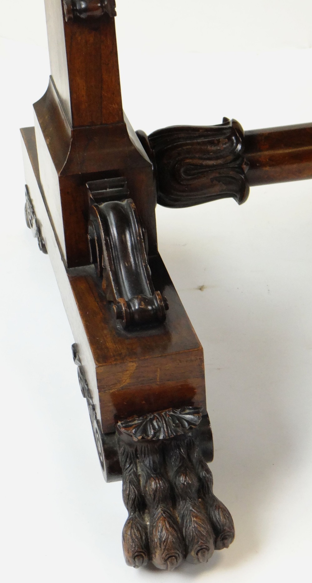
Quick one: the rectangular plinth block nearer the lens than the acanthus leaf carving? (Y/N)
Y
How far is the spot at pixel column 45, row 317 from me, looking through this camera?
6.1 feet
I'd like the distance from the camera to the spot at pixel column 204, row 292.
6.3 feet
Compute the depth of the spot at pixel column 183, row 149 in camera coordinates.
5.6 feet
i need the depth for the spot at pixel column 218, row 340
5.9 feet
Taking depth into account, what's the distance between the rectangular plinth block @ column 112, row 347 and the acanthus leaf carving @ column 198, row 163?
1.1 feet
